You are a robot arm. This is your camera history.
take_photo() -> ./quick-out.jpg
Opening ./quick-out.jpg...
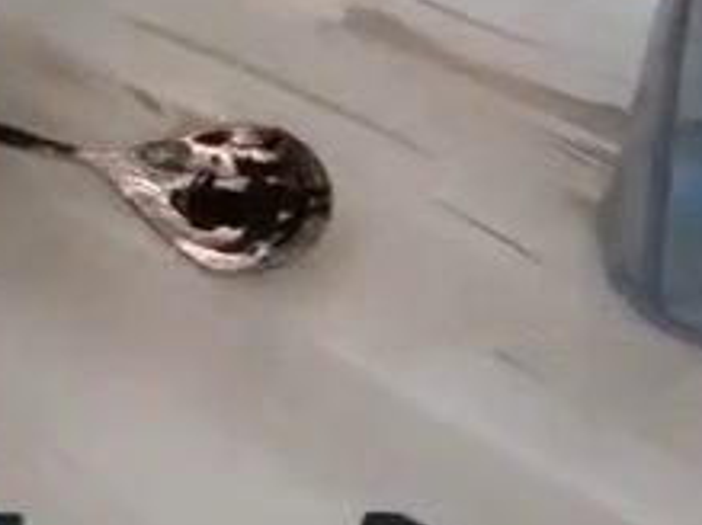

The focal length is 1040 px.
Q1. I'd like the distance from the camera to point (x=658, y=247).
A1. Approximately 10.0 inches.

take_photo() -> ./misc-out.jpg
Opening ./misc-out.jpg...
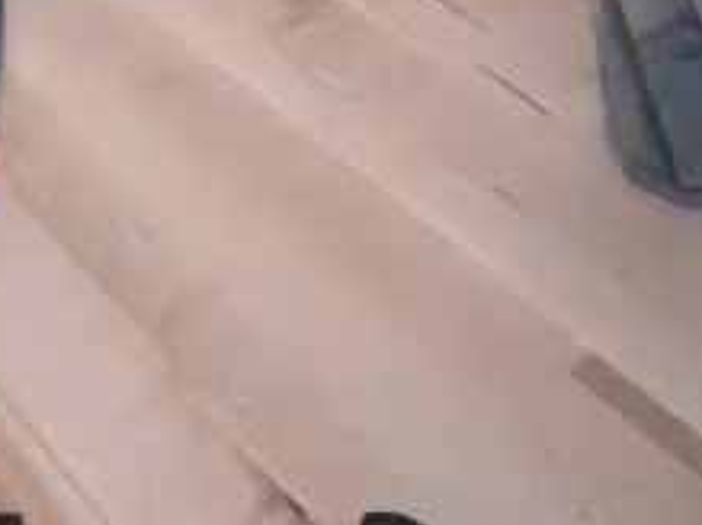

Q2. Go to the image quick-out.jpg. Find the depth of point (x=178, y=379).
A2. Approximately 11.1 inches.

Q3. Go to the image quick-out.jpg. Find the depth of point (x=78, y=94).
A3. Approximately 12.4 inches.

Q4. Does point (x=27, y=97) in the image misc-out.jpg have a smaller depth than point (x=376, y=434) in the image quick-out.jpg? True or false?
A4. False.

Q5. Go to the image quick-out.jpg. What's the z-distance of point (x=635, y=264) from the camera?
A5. Approximately 10.6 inches.

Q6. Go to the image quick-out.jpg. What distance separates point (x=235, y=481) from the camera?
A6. Approximately 10.7 inches.

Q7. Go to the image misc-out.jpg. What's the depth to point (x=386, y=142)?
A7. Approximately 14.1 inches.

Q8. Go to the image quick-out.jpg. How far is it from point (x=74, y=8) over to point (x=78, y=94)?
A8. Approximately 1.2 inches.

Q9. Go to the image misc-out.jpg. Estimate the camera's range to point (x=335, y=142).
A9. Approximately 14.2 inches.

